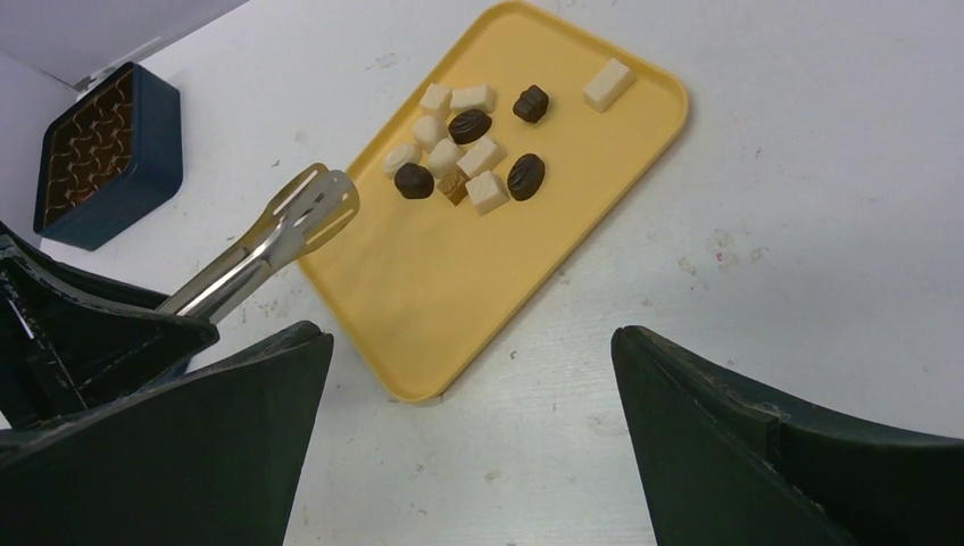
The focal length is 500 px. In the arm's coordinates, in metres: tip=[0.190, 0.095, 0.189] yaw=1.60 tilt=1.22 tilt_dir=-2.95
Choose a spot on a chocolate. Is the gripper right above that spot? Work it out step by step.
Chocolate: pixel (470, 124)
Where the gripper would land: (598, 385)
Offset right in the picture ≈ -0.086 m
Offset up in the picture ≈ 0.213 m
Picture right, in the arm's axes = (cos(yaw), sin(yaw)) = (cos(1.60), sin(1.60)) = (-0.029, 1.000)
Picture up, in the arm's axes = (-sin(yaw), cos(yaw)) = (-1.000, -0.029)
Move = offset right * picture right + offset up * picture up = -0.086 * (-0.029, 1.000) + 0.213 * (-1.000, -0.029) = (-0.211, -0.092) m
New position = tip + move = (0.190, 0.095) + (-0.211, -0.092) = (-0.021, 0.003) m
Distance to move = sqrt((-0.211)^2 + (-0.092)^2) = 0.230 m
Lined up (within 0.02 m)? 0.230 >= 0.02, so no
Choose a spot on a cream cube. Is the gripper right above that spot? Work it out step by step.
Cream cube: pixel (487, 193)
Where the gripper would land: (598, 385)
Offset right in the picture ≈ -0.071 m
Offset up in the picture ≈ 0.145 m
Picture right, in the arm's axes = (cos(yaw), sin(yaw)) = (cos(1.60), sin(1.60)) = (-0.029, 1.000)
Picture up, in the arm's axes = (-sin(yaw), cos(yaw)) = (-1.000, -0.029)
Move = offset right * picture right + offset up * picture up = -0.071 * (-0.029, 1.000) + 0.145 * (-1.000, -0.029) = (-0.143, -0.075) m
New position = tip + move = (0.190, 0.095) + (-0.143, -0.075) = (0.047, 0.020) m
Distance to move = sqrt((-0.143)^2 + (-0.075)^2) = 0.161 m
Lined up (within 0.02 m)? 0.161 >= 0.02, so no
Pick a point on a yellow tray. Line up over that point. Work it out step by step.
Yellow tray: pixel (430, 272)
Where the gripper would land: (598, 385)
Offset right in the picture ≈ -0.126 m
Offset up in the picture ≈ 0.094 m
Picture right, in the arm's axes = (cos(yaw), sin(yaw)) = (cos(1.60), sin(1.60)) = (-0.029, 1.000)
Picture up, in the arm's axes = (-sin(yaw), cos(yaw)) = (-1.000, -0.029)
Move = offset right * picture right + offset up * picture up = -0.126 * (-0.029, 1.000) + 0.094 * (-1.000, -0.029) = (-0.090, -0.129) m
New position = tip + move = (0.190, 0.095) + (-0.090, -0.129) = (0.100, -0.034) m
Distance to move = sqrt((-0.090)^2 + (-0.129)^2) = 0.157 m
Lined up before moving (within 0.02 m)? 0.157 >= 0.02, so no
